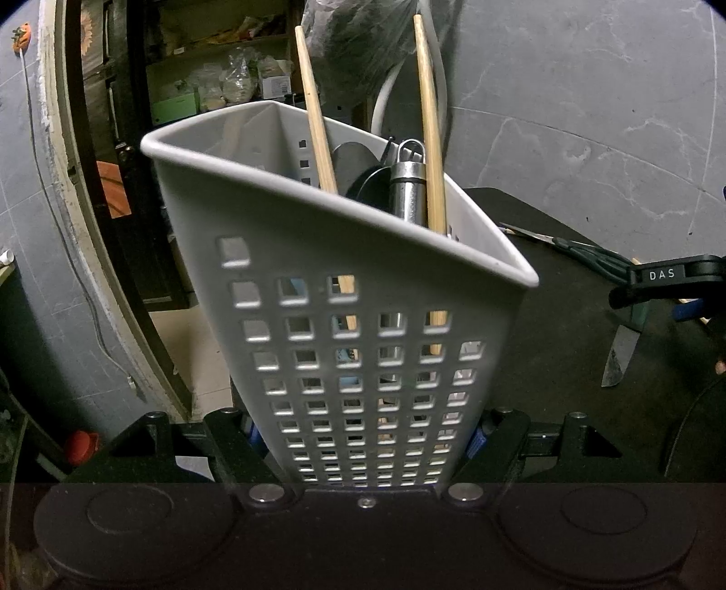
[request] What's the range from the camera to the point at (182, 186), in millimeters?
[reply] roughly 50 millimeters
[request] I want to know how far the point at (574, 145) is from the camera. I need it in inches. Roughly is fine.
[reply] roughly 15 inches
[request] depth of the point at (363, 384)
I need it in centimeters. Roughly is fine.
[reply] roughly 8 centimeters
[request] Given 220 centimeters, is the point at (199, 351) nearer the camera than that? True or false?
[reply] true
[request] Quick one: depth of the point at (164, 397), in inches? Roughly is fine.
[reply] roughly 35 inches
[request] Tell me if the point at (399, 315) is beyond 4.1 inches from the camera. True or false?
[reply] false
